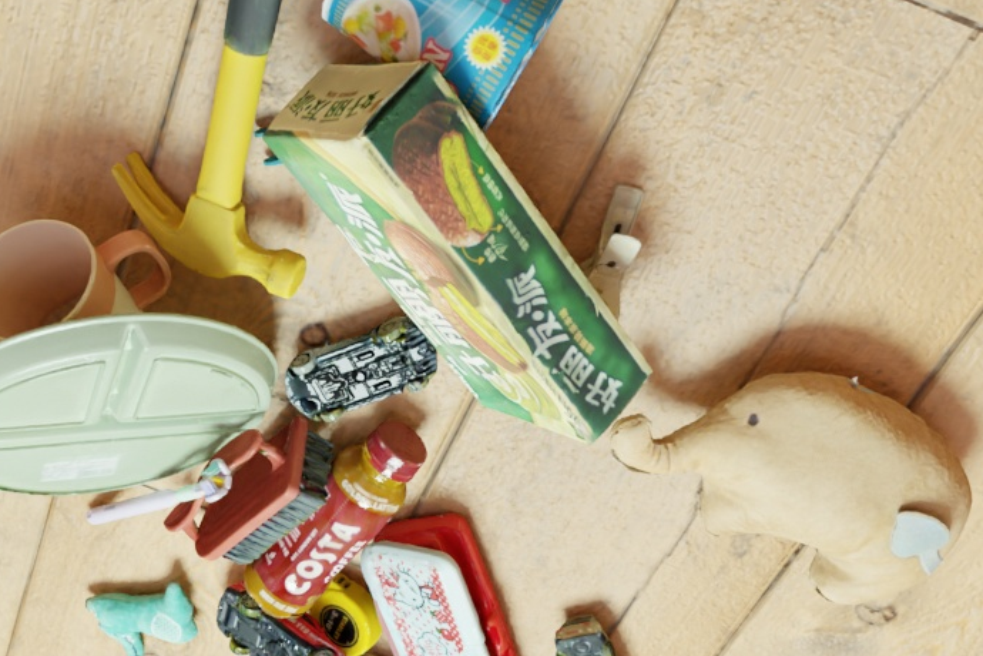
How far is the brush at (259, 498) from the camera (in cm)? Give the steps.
Edge pixels: (198, 554), (322, 436)
Actual size across the view ≈ 11.9 cm
Size in the image = √((322 − 198)² + (554 − 436)²) = 171 px
Focal length ≈ 1310 px
Distance from the camera = focal length × actual size ÷ size in the image = 1310 × 11.9 ÷ 171 = 91.2 cm
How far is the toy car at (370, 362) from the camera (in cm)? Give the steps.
Edge pixels: (287, 397), (433, 345)
Actual size across the view ≈ 10.2 cm
Size in the image = √((433 − 287)² + (397 − 345)²) = 155 px
Distance from the camera = focal length × actual size ÷ size in the image = 1310 × 10.2 ÷ 155 = 86.2 cm
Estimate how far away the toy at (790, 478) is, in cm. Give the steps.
Edge pixels: (632, 414), (921, 583)
Actual size across the view ≈ 21.0 cm
Size in the image = √((921 − 632)² + (583 − 414)²) = 335 px
Distance from the camera = focal length × actual size ÷ size in the image = 1310 × 21.0 ÷ 335 = 82.1 cm
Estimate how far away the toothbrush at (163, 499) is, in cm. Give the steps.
Edge pixels: (92, 525), (229, 470)
Actual size across the view ≈ 10.3 cm
Size in the image = √((229 − 92)² + (525 − 470)²) = 148 px
Distance from the camera = focal length × actual size ÷ size in the image = 1310 × 10.3 ÷ 148 = 91.2 cm
